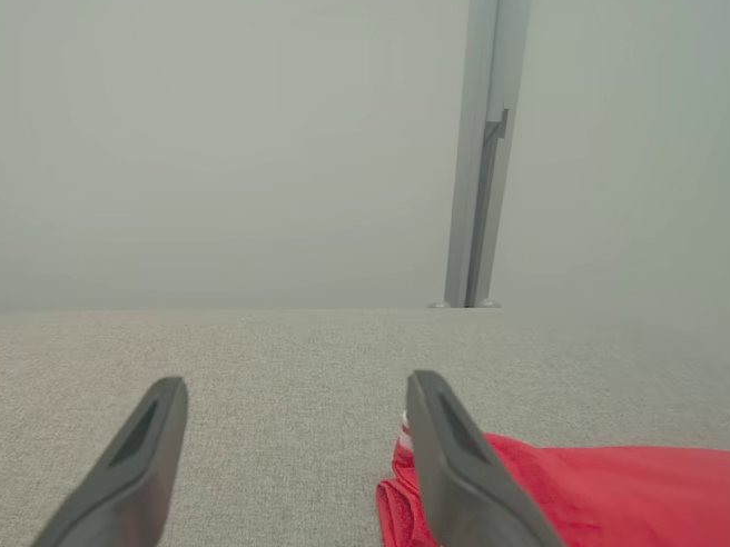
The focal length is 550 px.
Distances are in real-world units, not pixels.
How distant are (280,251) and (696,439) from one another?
0.566 meters

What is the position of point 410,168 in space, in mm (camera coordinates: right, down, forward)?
(56, -136, 760)

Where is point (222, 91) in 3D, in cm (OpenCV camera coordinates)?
(-18.3, -22.9, 70.9)

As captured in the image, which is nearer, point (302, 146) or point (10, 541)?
point (10, 541)

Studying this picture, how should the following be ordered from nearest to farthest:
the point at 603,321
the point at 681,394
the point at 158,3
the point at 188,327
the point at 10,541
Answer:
the point at 10,541 → the point at 681,394 → the point at 188,327 → the point at 603,321 → the point at 158,3

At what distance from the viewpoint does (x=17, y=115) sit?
2.287 feet

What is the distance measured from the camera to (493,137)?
0.753 m

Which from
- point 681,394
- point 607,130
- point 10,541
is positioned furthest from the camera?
point 607,130

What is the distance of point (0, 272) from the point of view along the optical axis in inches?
30.49

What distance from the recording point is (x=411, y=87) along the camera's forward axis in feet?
2.370

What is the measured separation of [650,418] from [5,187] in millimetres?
806

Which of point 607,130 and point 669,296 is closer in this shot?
point 607,130

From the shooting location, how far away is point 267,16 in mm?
681

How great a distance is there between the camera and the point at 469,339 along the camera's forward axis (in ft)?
1.460

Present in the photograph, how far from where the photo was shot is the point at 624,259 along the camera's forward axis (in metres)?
0.823

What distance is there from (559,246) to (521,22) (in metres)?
0.290

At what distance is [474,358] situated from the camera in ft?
1.362

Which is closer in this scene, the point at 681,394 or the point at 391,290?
the point at 681,394

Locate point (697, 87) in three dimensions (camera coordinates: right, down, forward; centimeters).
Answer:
(39.7, -22.2, 74.4)

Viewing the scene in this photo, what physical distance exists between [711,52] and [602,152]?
6.11 inches

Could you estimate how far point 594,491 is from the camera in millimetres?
230

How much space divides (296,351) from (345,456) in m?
0.129

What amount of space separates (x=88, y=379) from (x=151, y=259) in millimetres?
452
